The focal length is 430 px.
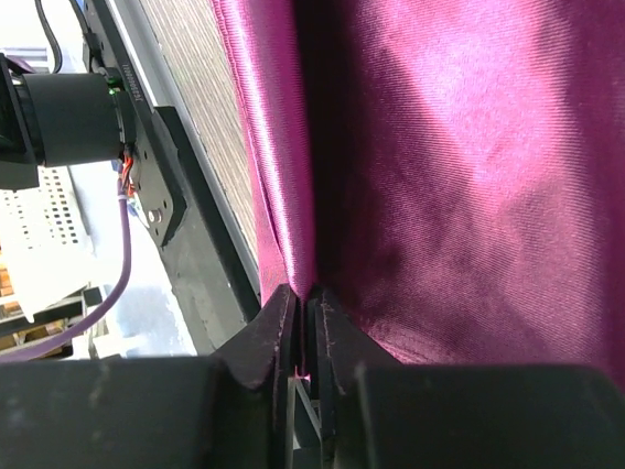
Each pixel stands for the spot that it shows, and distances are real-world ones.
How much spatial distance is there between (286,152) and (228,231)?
150 millimetres

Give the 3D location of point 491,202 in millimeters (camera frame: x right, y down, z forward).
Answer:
(44, -8, 106)

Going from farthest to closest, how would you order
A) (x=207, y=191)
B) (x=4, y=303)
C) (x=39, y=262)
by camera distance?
1. (x=4, y=303)
2. (x=39, y=262)
3. (x=207, y=191)

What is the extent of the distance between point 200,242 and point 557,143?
225 millimetres

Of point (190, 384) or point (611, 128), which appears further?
point (611, 128)

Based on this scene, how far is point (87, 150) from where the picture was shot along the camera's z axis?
29.8cm

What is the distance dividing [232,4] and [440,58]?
2.17 inches

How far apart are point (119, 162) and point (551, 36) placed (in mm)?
311

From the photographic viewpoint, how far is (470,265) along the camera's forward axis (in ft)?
0.38

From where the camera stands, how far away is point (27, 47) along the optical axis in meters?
0.59

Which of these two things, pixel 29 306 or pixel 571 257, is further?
pixel 29 306

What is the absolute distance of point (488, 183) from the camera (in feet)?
0.34

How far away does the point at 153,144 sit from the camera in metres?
0.29

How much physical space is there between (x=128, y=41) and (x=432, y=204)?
0.926 feet

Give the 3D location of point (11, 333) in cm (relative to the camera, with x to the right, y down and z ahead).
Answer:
(-225.1, 73.9, 320.0)

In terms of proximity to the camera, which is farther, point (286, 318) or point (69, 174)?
point (69, 174)

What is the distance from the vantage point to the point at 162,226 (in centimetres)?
30.8

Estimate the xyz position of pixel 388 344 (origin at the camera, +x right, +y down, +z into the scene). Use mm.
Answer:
(26, 37, 146)

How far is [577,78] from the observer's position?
0.08 meters

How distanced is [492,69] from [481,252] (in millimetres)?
44

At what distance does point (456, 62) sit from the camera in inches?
4.12

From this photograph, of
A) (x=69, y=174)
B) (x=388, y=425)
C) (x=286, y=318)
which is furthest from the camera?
(x=69, y=174)

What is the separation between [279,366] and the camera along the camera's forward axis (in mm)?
87
